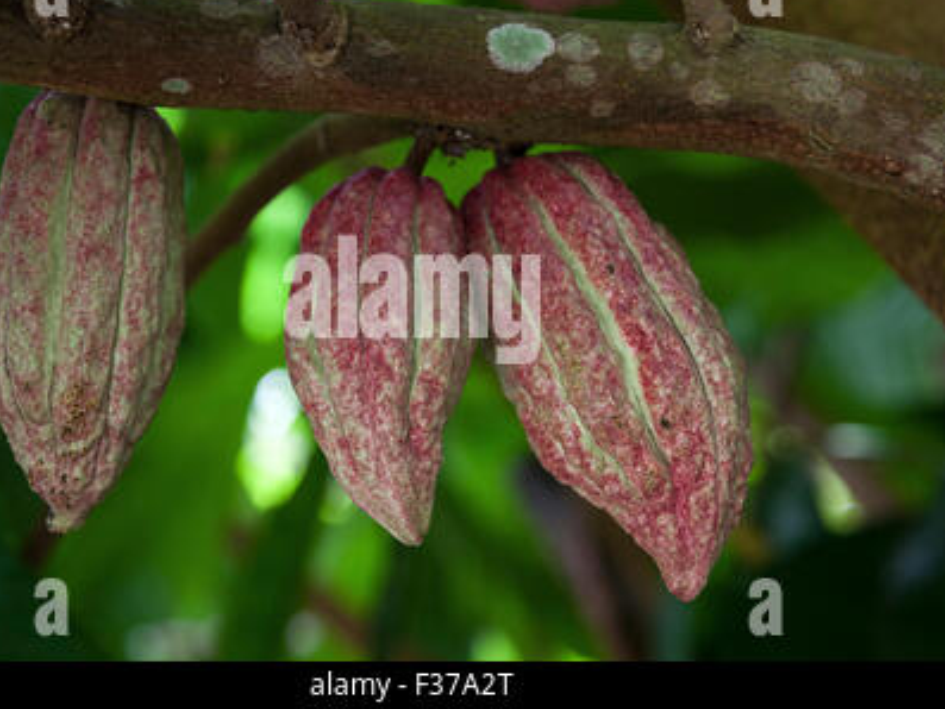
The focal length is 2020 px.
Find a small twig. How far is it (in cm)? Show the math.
Location: (286, 174)
Edges: (186, 260), (398, 120)
Apparent span = √((398 − 186)² + (260 − 120)²) = 254 px
True span ≈ 10.2 cm
Depth = focal length × true span / apparent span = 2020 × 10.2 / 254 = 81.1 cm
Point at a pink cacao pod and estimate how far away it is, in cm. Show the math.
Location: (622, 362)
Edges: (532, 158), (708, 572)
Apparent span = √((708 − 532)² + (572 − 158)²) = 450 px
True span ≈ 15.7 cm
Depth = focal length × true span / apparent span = 2020 × 15.7 / 450 = 70.5 cm
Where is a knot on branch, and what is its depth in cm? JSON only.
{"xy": [705, 15], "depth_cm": 68.7}
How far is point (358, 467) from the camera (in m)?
0.704
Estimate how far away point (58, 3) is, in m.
0.664
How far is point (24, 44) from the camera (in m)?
0.674
